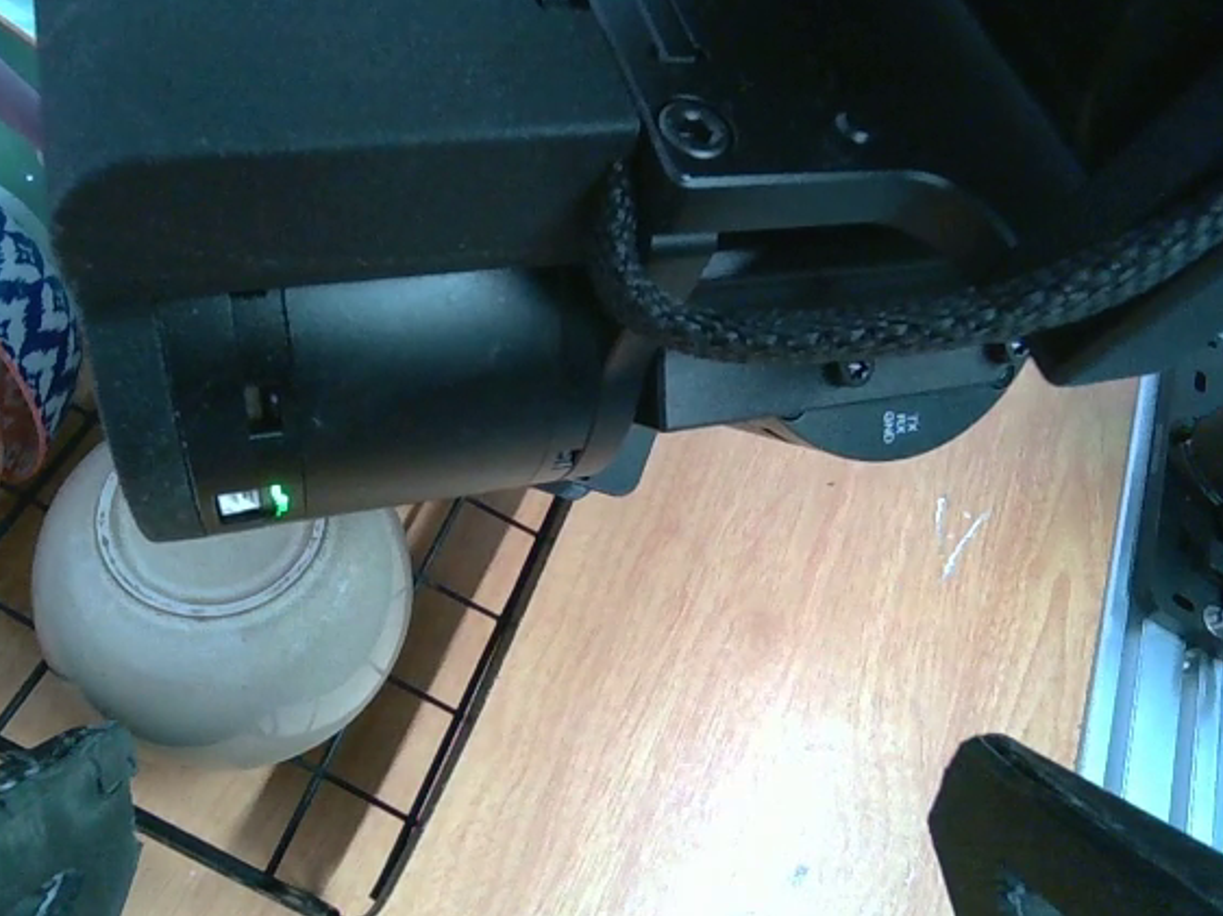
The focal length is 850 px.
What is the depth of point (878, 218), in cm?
8.2
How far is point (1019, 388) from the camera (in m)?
0.438
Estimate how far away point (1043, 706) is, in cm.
35.8
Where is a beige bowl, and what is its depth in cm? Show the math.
Pixel: (223, 627)
Endpoints: (30, 578), (394, 658)
Span in pixels = √((394 − 30)² + (658 − 578)²) = 373 px
Actual span ≈ 10.2 cm
Distance from the camera = focal length × actual span ÷ span in pixels = 850 × 10.2 ÷ 373 = 23.2 cm
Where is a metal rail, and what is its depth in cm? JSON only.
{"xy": [1156, 714], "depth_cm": 36.7}
